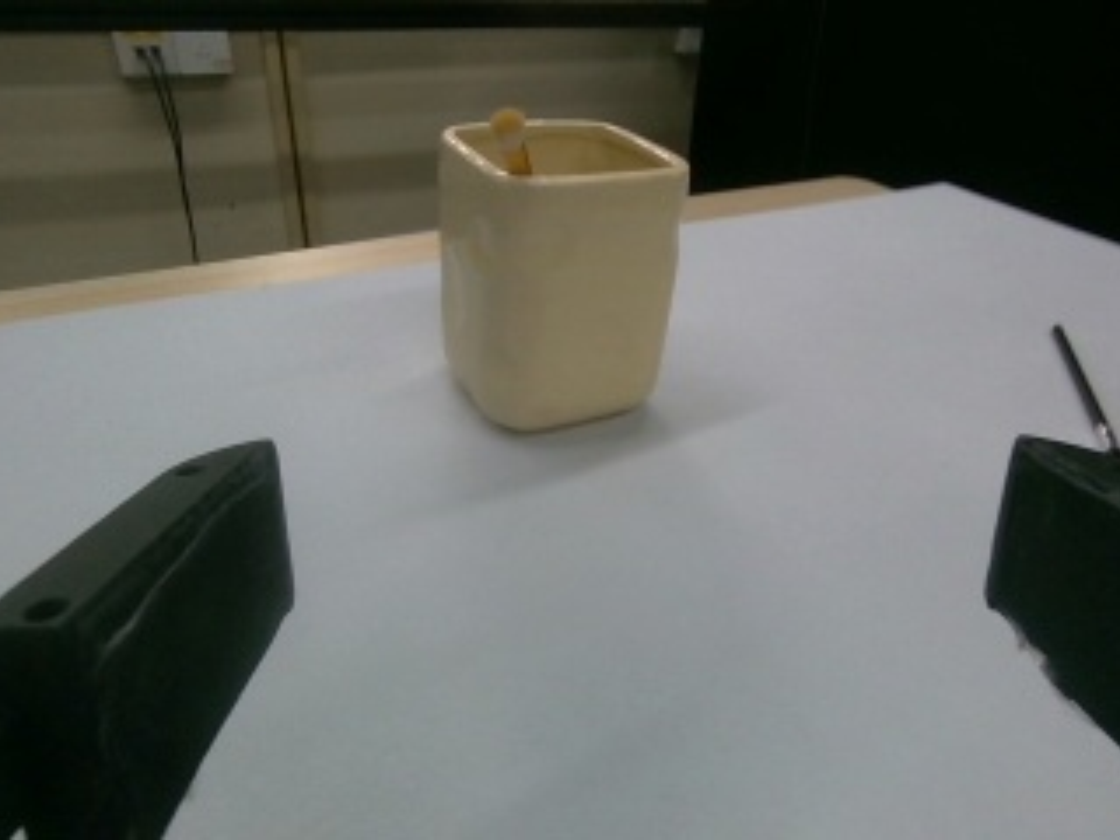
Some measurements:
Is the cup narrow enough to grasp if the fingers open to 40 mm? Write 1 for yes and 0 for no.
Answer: 0
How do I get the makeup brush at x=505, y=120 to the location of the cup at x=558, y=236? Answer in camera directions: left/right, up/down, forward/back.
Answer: right by 17 mm, down by 31 mm and forward by 27 mm
